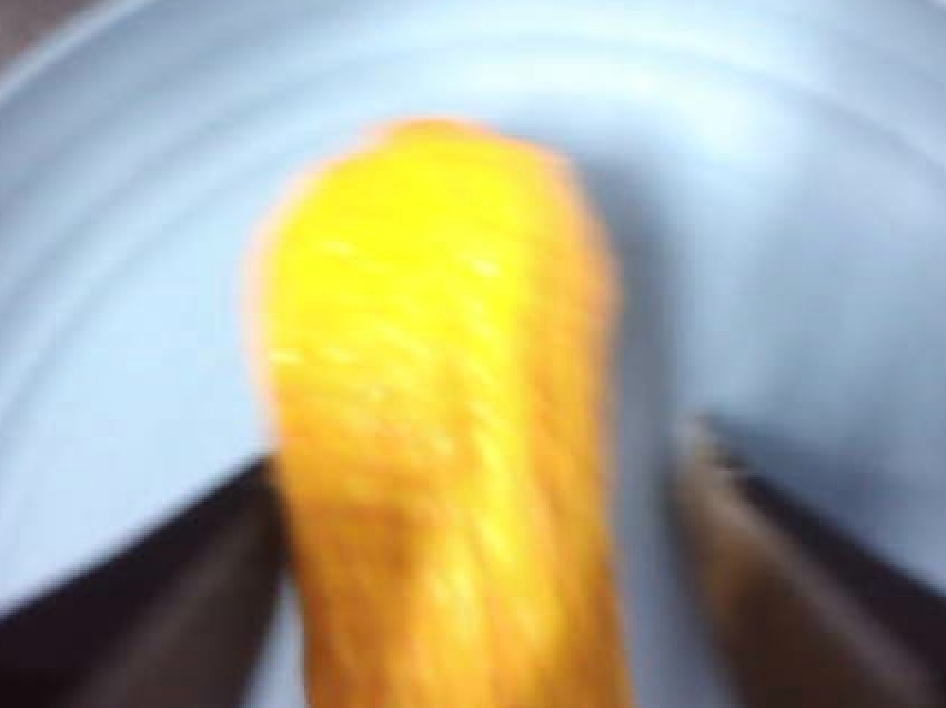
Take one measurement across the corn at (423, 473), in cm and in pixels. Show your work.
Physical size ≈ 3.7 cm
Edges: (275, 486), (605, 459)
Size in pixels = √((605 − 275)² + (486 − 459)²) = 331 px
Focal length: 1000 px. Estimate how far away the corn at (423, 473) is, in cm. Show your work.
Distance from the camera = focal length × physical size / size in pixels = 1000 × 3.7 / 331 = 11.2 cm
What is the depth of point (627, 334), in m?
0.141
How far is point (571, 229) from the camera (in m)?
0.115
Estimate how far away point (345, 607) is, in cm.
10.5
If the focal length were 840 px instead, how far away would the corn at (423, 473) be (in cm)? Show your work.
Distance from the camera = focal length × physical size / size in pixels = 840 × 3.7 / 331 = 9.4 cm
